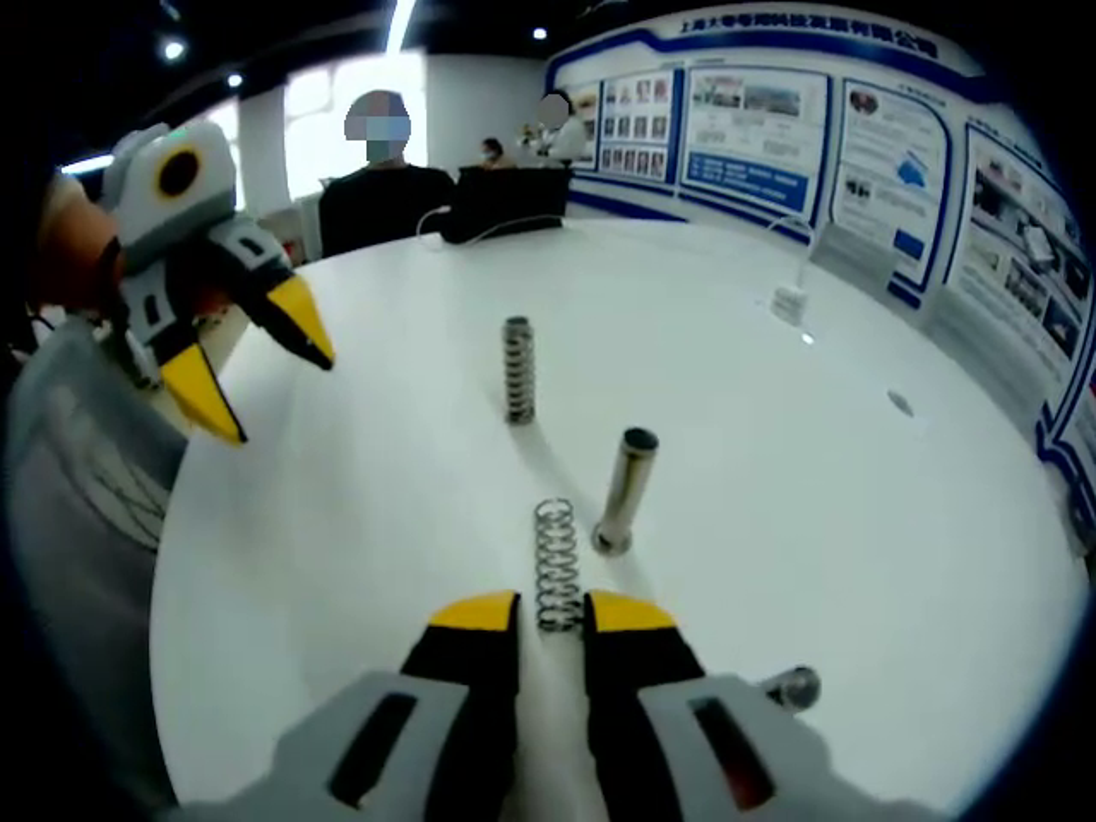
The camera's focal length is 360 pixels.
**Question:** Tell me how wide the loose spring is.
**Answer:** 0.7 in.

